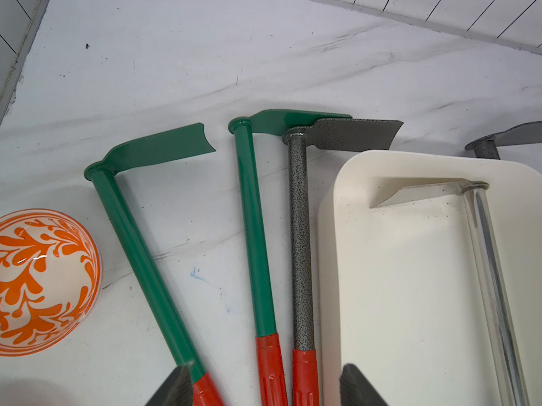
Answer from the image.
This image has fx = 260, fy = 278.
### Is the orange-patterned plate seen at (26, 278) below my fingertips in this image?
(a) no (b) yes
(a)

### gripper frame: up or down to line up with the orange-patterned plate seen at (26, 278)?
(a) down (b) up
(a)

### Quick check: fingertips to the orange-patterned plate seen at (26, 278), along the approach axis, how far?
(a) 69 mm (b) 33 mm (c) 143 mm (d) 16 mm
(c)

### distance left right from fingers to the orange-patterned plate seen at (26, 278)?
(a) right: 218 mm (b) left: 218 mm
(b)

